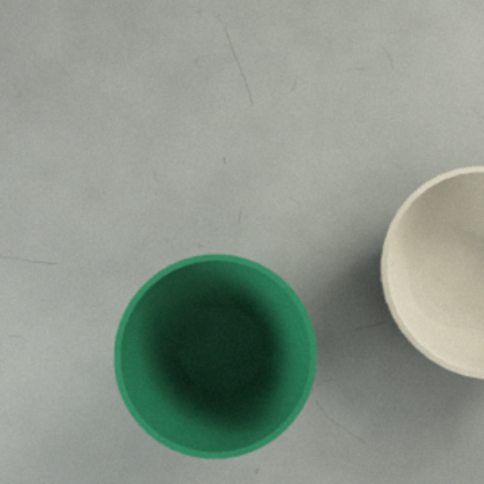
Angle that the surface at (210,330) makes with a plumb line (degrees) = 90
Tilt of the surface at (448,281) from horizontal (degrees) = 0
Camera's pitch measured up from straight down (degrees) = 10
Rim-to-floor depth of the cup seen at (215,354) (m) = 0.091
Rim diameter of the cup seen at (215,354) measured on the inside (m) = 0.077
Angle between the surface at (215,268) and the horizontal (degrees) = 81
